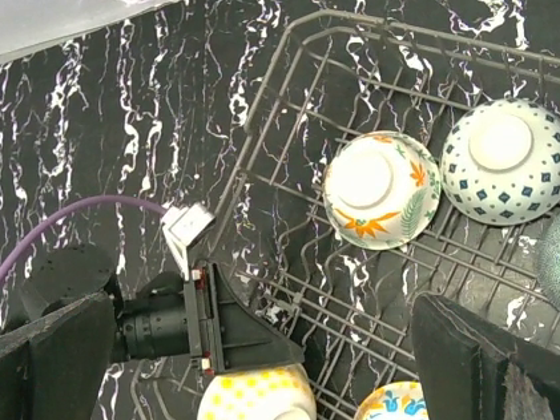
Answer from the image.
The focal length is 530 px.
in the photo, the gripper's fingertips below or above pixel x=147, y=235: Below
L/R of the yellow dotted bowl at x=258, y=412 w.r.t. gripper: Left
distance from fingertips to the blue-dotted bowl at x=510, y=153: 0.352 meters
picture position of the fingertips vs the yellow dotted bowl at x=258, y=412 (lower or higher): Higher
